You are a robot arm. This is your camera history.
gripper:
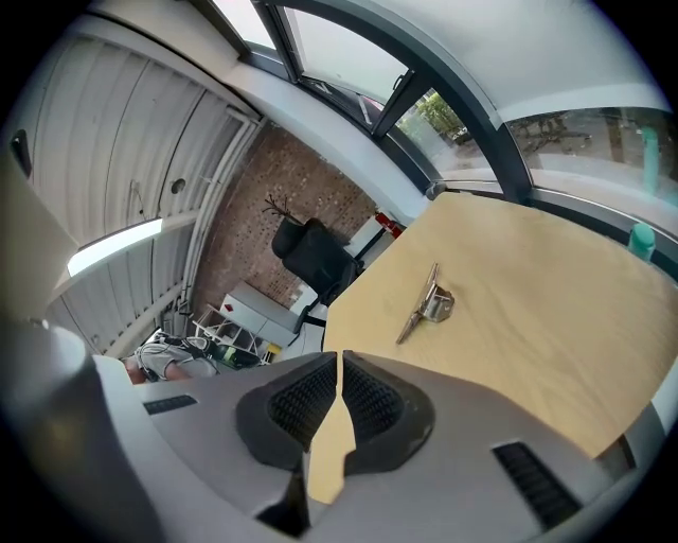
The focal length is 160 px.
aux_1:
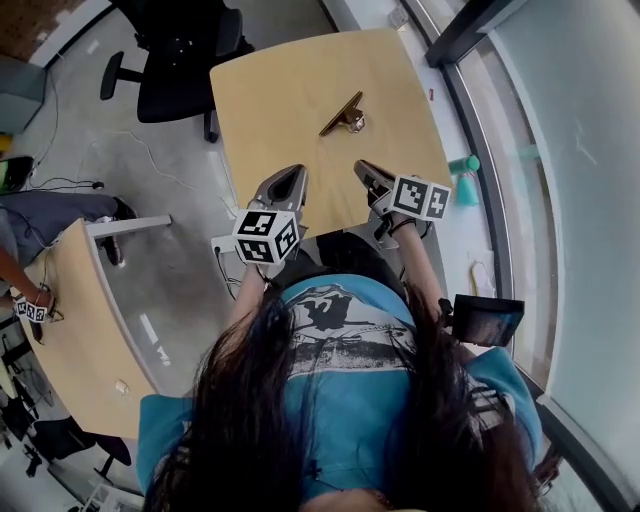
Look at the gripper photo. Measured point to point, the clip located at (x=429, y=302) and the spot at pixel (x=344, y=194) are 2.50m apart.
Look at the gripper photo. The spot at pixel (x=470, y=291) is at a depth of 0.22m.
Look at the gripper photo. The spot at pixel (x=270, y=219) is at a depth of 2.52m.
